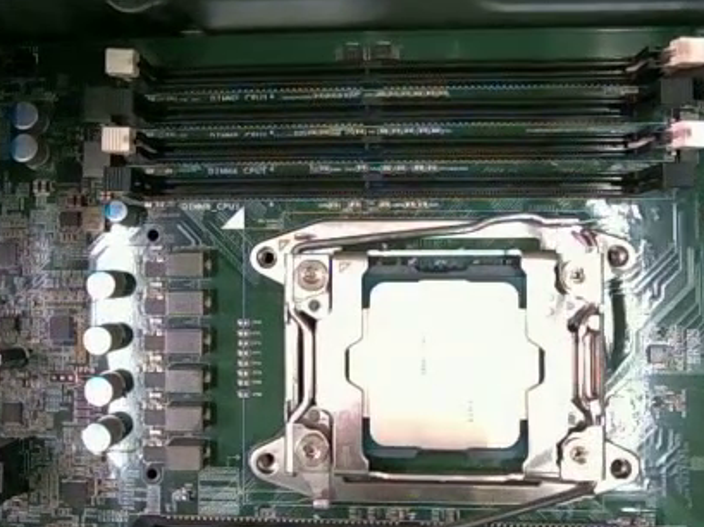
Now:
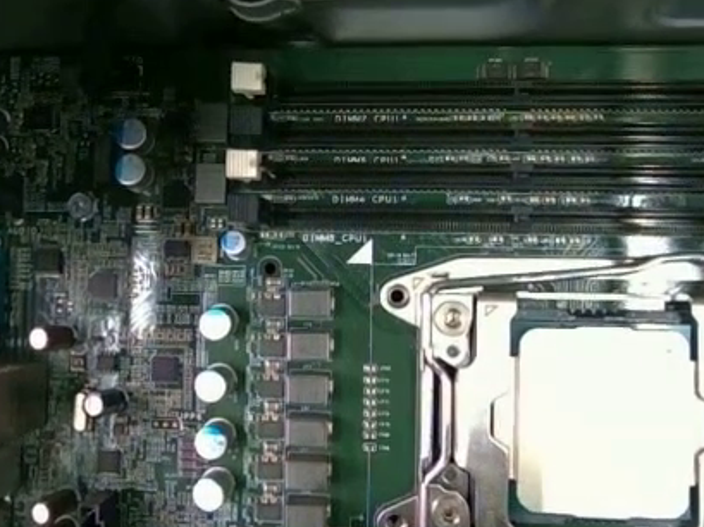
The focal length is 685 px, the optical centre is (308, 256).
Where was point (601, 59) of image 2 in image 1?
[445, 41]
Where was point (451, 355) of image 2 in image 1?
[313, 309]
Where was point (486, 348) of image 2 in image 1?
[341, 302]
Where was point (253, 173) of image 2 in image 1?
[126, 147]
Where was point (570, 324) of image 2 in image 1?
[414, 278]
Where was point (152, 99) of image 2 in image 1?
[47, 84]
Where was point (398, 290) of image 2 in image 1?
[268, 252]
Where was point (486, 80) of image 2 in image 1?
[343, 61]
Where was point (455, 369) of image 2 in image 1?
[315, 321]
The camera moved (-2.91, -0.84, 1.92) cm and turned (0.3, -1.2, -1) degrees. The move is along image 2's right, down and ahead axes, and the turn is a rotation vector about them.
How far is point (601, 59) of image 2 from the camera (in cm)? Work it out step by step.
Same point in image 1: (445, 41)
Lens distortion: small
With the camera's turn undone = (445, 41) rotated by (-0.3, 1.2, 1) degrees = (463, 47)
Shift in x = 463 - 601 = -138 px
Pixels from centre = 463 - 308 = 155 px
Depth = (focal length × move right - pixels from centre × move ahead) / shift = (685 × (-2.91) - 155 × 1.92) / (-138) = (-1993.35 - 297.6) / (-138) = -2290.95 / (-138) = 16.6 cm
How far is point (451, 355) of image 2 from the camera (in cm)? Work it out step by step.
Same point in image 1: (313, 309)
Lens distortion: small
With the camera's turn undone = (313, 309) rotated by (-0.3, 1.2, 1) degrees = (326, 313)
Shift in x = 326 - 451 = -125 px
Pixels from centre = 326 - 308 = 18 px
Depth = (focal length × move right - pixels from centre × move ahead) / shift = (685 × (-2.91) - 18 × 1.92) / (-125) = (-1993.35 - 34.56) / (-125) = -2027.91 / (-125) = 16.2 cm
